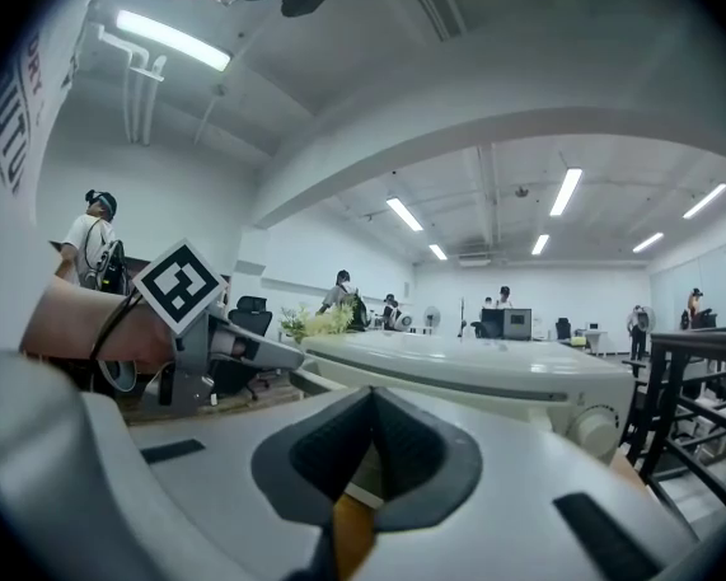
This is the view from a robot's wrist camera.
I'd like to know how much farther the spot at pixel x=237, y=267 is than the spot at pixel x=216, y=282 from where the camera is. Round it. Tell me briefly.

2.2 meters, approximately.

depth from camera for the spot at pixel x=529, y=159
Round it. Answer in a sentence.

That's 1.9 meters.

I want to know how far the spot at pixel x=235, y=226 is from the camera. Round it. Tell me briefly.

About 2.3 meters.

